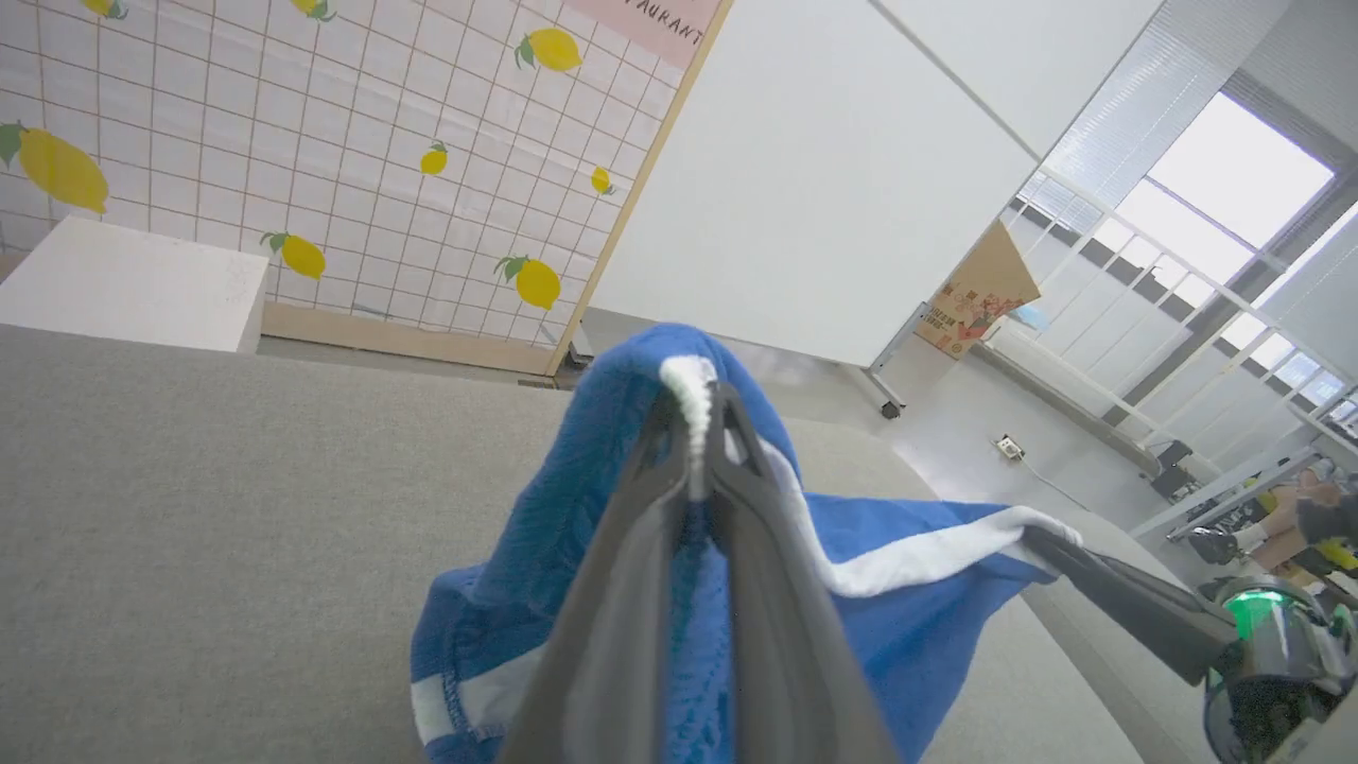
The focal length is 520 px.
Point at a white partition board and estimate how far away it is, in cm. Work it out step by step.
Pixel: (836, 176)
Opposite edges: (758, 342), (906, 40)
Size in pixels = √((906 - 758)² + (342 - 40)²) = 336 px
Physical size ≈ 75.3 cm
Depth = focal length × physical size / size in pixels = 520 × 75.3 / 336 = 116.5 cm
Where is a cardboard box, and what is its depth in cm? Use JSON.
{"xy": [988, 288], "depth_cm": 265.5}
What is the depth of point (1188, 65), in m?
2.513
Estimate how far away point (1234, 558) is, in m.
2.146
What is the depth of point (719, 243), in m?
1.165
